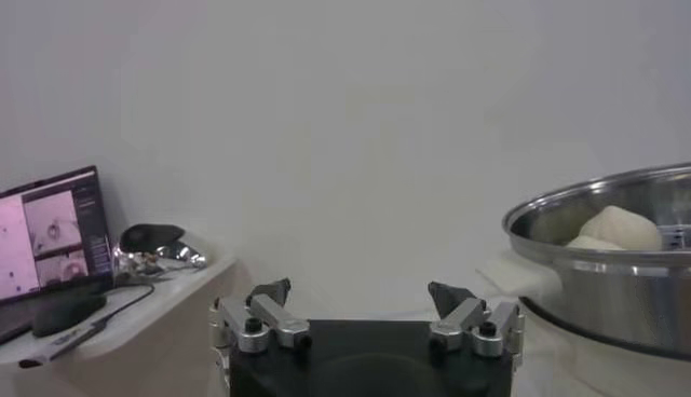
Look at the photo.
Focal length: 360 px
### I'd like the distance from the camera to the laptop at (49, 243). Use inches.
28.0 in

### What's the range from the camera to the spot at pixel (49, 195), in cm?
70.5 cm

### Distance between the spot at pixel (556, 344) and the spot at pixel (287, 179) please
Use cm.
49.9 cm

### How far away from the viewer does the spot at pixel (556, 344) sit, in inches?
11.9 in

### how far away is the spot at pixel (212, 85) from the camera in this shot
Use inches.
26.0 in

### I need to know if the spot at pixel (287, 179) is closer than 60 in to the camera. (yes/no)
Yes

